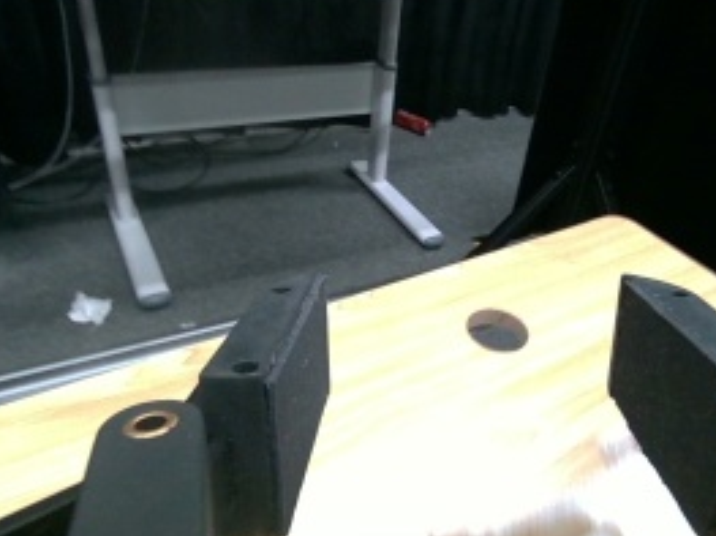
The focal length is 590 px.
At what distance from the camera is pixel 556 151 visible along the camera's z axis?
1.461 meters

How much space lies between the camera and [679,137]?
1302 mm

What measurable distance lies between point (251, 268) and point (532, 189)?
75.6 centimetres

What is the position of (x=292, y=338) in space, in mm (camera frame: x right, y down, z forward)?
(-9, 10, 82)

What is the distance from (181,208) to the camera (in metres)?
1.737

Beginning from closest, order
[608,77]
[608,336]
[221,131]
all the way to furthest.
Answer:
[608,336] < [608,77] < [221,131]

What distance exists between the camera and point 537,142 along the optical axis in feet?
4.769

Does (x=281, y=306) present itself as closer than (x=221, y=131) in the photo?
Yes

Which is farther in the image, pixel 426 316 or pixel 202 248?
pixel 202 248

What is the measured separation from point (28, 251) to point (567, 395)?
148.7 cm

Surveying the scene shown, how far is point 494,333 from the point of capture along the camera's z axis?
0.457 meters

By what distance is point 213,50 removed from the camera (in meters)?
1.795

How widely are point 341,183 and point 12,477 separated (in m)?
1.638

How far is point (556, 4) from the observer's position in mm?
2354

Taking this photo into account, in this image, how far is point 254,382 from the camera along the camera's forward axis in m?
0.072

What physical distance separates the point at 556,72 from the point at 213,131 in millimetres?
1223

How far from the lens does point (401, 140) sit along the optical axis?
223.5 centimetres

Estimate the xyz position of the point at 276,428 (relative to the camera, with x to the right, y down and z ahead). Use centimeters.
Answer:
(-1.0, 2.0, 7.4)

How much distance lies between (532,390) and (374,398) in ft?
0.374

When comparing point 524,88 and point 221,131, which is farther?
point 524,88

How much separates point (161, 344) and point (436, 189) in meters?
1.032

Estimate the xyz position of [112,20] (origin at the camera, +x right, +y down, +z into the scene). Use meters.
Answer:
(-0.639, -0.651, 1.636)

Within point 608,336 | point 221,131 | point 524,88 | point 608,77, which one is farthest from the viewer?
point 524,88
